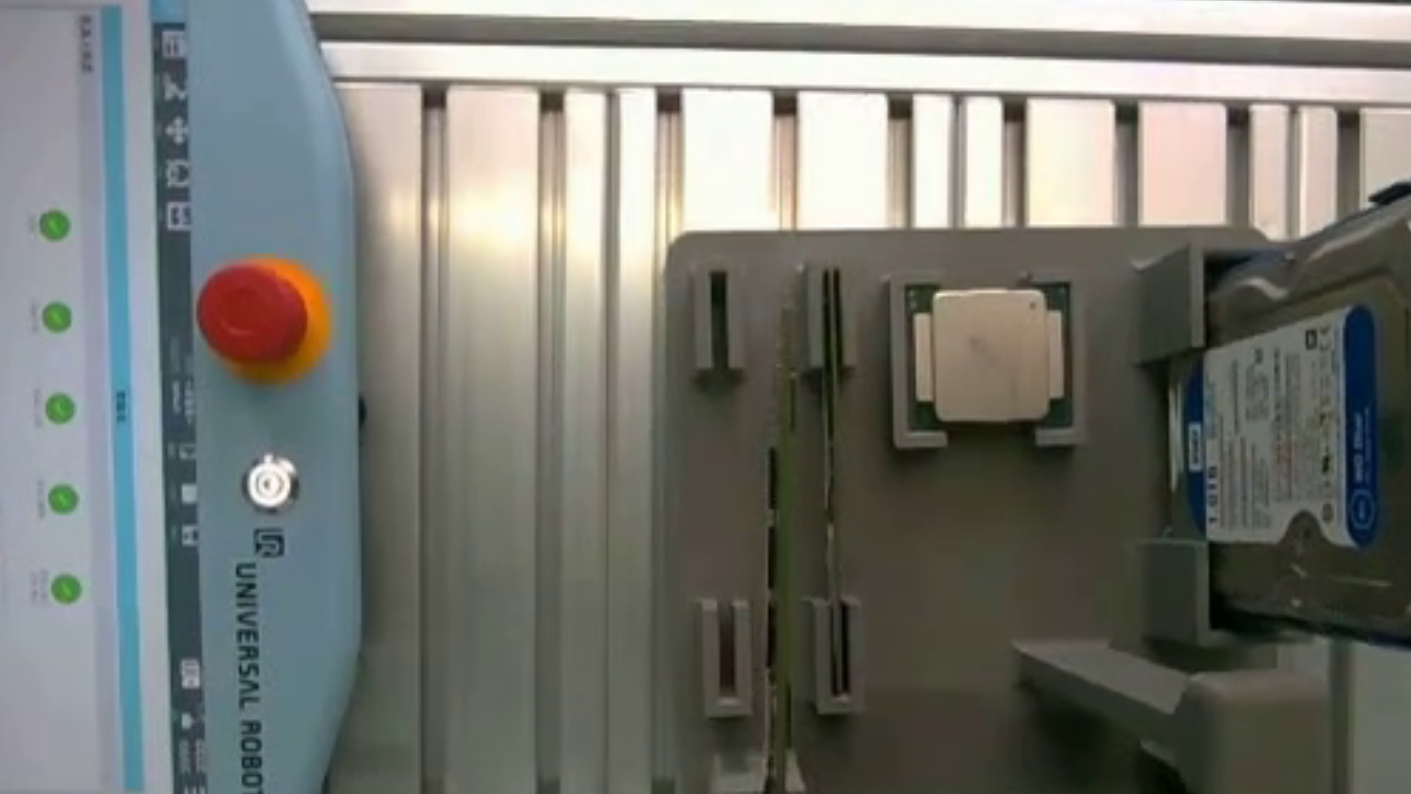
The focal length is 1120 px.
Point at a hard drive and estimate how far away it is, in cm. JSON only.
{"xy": [1318, 462], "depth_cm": 28.9}
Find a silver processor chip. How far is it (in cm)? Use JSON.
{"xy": [991, 357], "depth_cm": 36.6}
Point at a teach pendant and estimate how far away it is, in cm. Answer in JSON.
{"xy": [78, 391], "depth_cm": 34.3}
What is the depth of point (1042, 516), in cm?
38.2
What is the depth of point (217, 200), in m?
0.337
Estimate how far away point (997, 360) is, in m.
0.366
